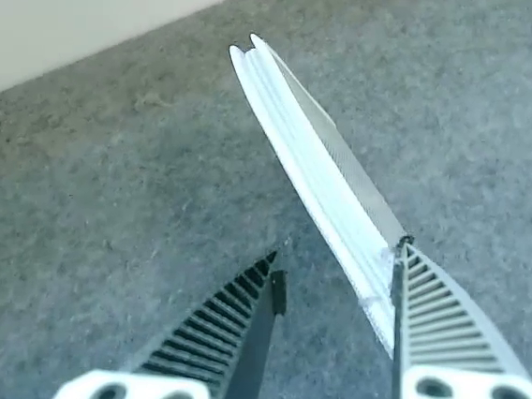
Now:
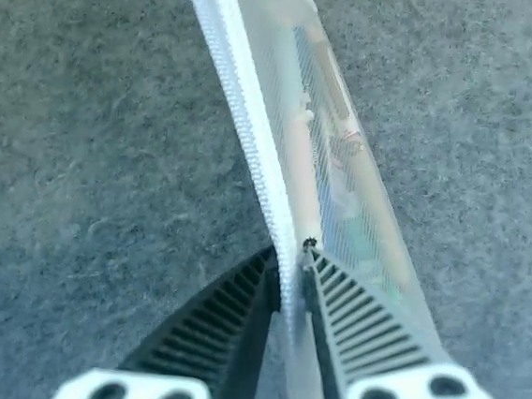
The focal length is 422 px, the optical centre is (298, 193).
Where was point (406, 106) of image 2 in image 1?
[403, 180]
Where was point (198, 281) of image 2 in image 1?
hidden
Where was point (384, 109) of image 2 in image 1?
[386, 184]
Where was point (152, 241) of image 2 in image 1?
hidden
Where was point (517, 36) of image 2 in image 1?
[478, 121]
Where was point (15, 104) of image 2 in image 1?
[111, 216]
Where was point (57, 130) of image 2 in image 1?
[142, 230]
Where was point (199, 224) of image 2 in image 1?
hidden
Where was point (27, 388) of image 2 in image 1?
out of view
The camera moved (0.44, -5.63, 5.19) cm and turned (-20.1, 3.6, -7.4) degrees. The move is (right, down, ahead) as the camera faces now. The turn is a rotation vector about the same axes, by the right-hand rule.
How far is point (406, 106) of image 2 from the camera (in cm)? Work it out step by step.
Same point in image 1: (403, 180)
Lens distortion: small
Without the rotation = (403, 180) rotated by (20.1, -3.6, 7.4) degrees = (392, 39)
Shift in y = 39 − 106 = -67 px
Pixels from centre = 39 − 193 = -154 px
Depth = (focal length × move down − pixels from centre × move ahead) / shift = (422 × (-5.63) − (-154) × 5.19) / (-67) = (-2375.86 − (-799.26)) / (-67) = -1576.6 / (-67) = 23.5 cm
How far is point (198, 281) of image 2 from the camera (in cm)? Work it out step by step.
Same point in image 1: hidden, so can't triangulate
Depth by eye ≈ 20.9 cm
